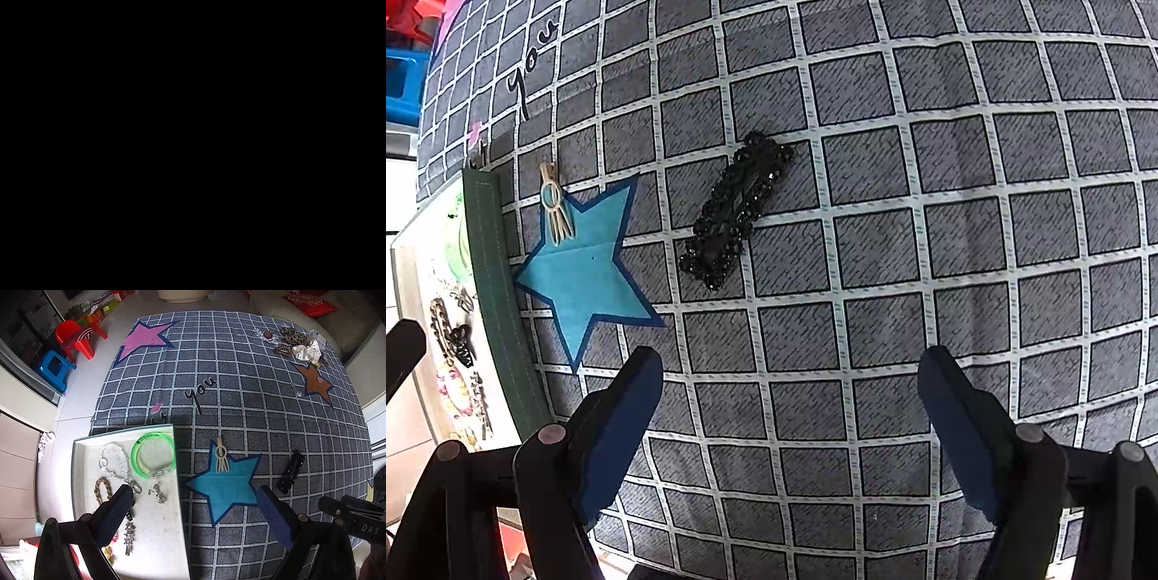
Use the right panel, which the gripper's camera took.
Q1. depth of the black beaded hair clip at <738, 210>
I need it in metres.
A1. Its depth is about 0.19 metres.

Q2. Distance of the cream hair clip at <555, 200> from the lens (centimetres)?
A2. 23 centimetres from the camera.

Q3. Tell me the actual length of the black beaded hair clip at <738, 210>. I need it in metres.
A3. 0.08 metres end to end.

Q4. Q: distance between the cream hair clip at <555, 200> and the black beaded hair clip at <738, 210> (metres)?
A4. They're about 0.13 metres apart.

